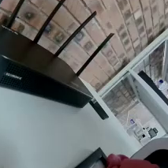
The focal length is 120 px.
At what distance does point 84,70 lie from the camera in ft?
2.266

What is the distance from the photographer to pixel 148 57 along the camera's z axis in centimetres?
98.1

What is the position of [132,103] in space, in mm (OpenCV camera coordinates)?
(705, 256, 1648)

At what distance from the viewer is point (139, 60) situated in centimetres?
80.6

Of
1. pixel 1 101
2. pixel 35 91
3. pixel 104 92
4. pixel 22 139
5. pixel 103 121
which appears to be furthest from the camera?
pixel 104 92

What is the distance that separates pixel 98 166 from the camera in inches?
5.91

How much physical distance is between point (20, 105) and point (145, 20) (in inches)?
30.98

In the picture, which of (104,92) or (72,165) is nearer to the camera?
(72,165)

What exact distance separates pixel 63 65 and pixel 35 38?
11.0 cm

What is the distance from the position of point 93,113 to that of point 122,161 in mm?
237

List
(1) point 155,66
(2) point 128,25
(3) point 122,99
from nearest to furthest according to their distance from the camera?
(2) point 128,25, (1) point 155,66, (3) point 122,99

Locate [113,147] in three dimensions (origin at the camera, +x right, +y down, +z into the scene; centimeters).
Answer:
(8.0, 16.3, 27.6)

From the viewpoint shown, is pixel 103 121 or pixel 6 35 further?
pixel 103 121

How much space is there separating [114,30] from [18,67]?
0.569m

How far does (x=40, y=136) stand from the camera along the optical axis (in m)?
0.132

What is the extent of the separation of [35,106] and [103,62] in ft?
1.982

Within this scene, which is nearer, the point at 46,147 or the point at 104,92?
the point at 46,147

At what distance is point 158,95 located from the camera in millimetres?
705

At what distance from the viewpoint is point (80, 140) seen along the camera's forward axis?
7.52 inches

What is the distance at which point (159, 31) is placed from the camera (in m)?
0.797

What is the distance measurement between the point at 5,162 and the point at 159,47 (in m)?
1.169

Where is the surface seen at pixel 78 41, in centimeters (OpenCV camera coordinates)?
(-2.3, -18.8, 54.1)

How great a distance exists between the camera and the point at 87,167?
0.126m
